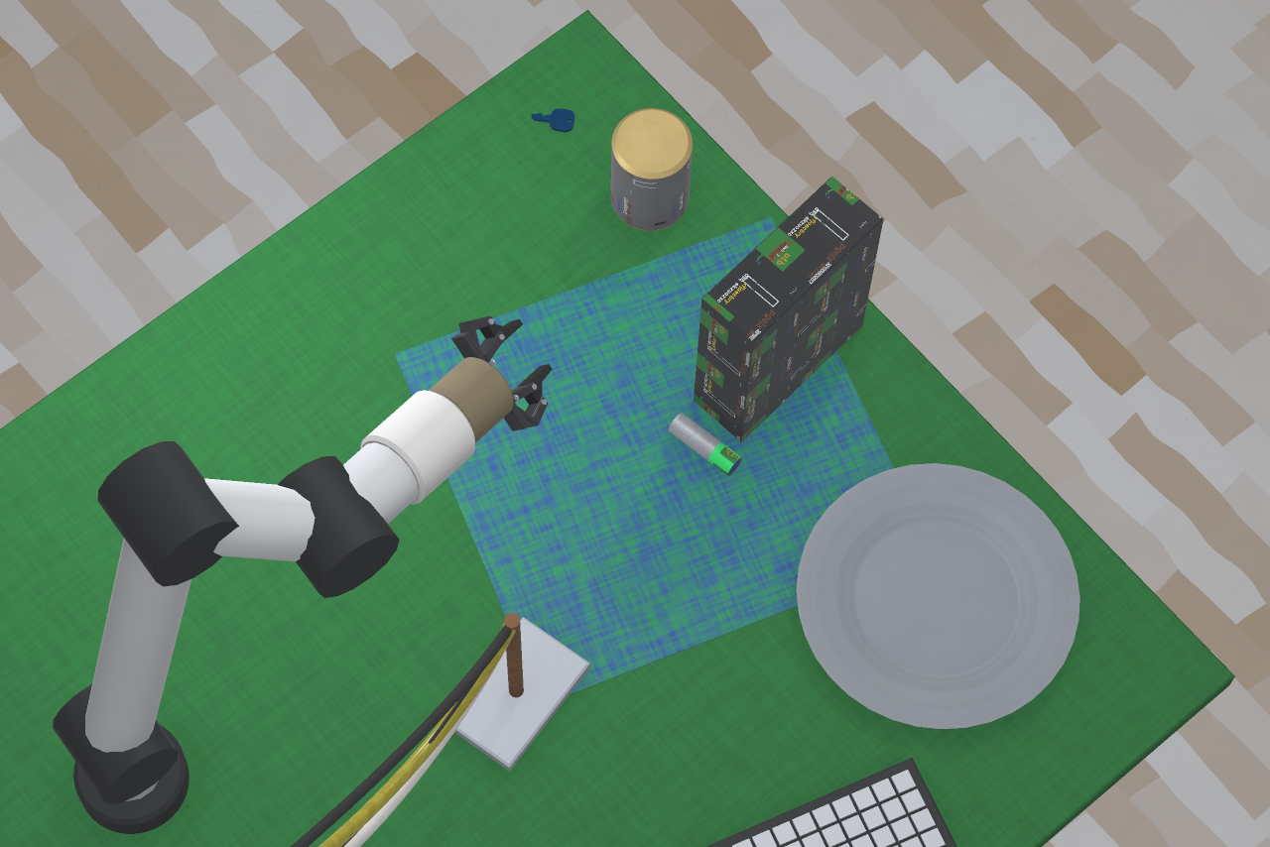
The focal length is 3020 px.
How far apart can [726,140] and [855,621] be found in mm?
1283

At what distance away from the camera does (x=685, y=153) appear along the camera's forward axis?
2.756 meters

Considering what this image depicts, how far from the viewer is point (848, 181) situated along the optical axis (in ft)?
12.549

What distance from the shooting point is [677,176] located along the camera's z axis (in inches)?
108.69

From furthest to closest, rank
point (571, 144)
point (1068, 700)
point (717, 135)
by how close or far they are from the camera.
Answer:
1. point (717, 135)
2. point (571, 144)
3. point (1068, 700)

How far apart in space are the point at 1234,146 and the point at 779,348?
140.3cm

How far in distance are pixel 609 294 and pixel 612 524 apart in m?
0.232

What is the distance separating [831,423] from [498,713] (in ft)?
1.359

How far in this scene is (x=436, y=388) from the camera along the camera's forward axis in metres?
2.343

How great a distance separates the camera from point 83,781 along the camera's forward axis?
258.3cm

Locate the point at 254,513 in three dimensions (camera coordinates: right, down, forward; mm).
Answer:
(-280, 66, 2222)

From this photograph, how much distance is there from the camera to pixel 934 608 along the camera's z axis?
269.2 cm

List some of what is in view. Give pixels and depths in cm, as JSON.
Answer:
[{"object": "plate", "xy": [938, 596], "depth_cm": 269.6}, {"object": "box", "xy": [786, 308], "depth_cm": 257.7}]

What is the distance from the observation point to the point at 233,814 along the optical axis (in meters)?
2.609

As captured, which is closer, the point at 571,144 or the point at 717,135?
the point at 571,144

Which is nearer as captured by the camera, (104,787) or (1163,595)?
(104,787)

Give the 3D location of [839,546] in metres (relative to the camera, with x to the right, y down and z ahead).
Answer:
(0.184, 0.111, 2.707)

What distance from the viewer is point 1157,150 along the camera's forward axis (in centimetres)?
385.1
